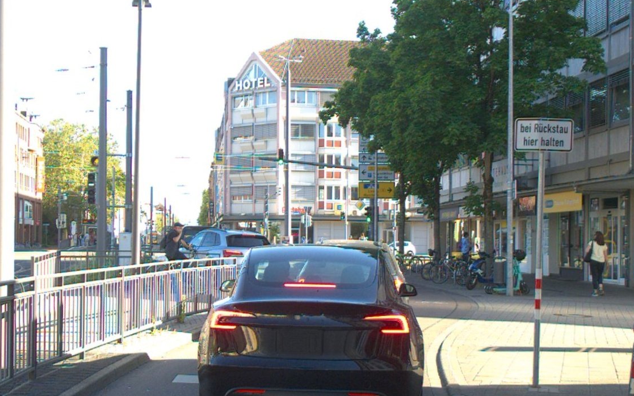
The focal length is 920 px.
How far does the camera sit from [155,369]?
10251 mm

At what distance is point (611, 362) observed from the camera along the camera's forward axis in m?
11.5

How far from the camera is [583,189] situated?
98.8 ft

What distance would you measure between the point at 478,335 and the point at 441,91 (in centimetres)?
1464

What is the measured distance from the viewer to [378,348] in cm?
698

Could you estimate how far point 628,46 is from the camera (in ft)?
102

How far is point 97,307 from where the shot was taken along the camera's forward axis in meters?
10.4

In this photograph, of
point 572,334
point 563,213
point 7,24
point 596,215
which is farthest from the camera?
point 563,213

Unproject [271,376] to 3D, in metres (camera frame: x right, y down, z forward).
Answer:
(-0.34, 1.27, 6.81)

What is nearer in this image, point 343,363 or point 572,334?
point 343,363

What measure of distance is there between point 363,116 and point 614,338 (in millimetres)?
24685

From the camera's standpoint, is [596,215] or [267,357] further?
[596,215]

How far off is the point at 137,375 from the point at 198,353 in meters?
1.97

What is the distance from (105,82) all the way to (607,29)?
57.0 feet

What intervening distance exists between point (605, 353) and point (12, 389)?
313 inches

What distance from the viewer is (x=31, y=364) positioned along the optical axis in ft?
27.8

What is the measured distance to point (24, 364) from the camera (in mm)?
8236

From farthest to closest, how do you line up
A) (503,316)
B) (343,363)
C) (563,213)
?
(563,213) → (503,316) → (343,363)

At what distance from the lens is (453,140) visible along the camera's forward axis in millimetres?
28114

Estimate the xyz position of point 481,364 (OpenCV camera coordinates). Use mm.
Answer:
(1975, 1911, 11124)

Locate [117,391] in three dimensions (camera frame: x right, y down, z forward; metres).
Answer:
(-1.98, 1.82, 8.89)

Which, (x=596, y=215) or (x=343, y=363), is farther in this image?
(x=596, y=215)

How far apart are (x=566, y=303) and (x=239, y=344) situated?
669 inches
